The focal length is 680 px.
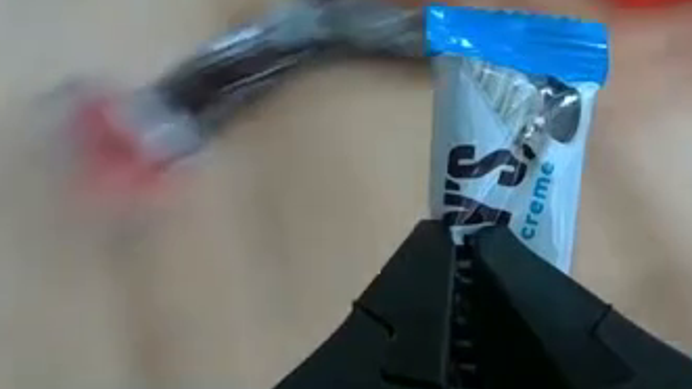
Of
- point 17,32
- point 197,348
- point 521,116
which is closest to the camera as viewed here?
point 521,116

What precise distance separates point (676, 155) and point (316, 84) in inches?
5.46

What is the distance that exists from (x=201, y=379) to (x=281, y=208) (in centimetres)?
5.9

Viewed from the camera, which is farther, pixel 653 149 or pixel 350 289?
pixel 653 149

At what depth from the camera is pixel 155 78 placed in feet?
0.85

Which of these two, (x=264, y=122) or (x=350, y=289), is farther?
(x=264, y=122)

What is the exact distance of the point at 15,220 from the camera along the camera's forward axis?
0.23 m

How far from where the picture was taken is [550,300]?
0.252 feet

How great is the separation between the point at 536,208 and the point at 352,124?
14.9 cm

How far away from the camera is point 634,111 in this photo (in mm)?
254

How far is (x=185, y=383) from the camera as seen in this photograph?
20.6cm

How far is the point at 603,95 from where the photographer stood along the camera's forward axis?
258 mm

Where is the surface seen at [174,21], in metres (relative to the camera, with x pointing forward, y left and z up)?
(0.272, 0.067, 0.069)

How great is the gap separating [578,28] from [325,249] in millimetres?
135

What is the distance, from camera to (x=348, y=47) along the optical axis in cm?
25.4

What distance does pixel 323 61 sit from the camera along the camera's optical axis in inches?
10.32

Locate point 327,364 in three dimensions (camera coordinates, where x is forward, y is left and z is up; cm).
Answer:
(6.5, 0.2, -1.6)

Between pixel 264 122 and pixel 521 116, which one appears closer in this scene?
pixel 521 116

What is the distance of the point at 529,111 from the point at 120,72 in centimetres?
19.5

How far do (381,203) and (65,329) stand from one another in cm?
10.4

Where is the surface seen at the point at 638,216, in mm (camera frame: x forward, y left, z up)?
(233, -104, -8)

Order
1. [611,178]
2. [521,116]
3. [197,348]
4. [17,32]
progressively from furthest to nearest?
[17,32], [611,178], [197,348], [521,116]

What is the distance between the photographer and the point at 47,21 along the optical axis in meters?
0.27
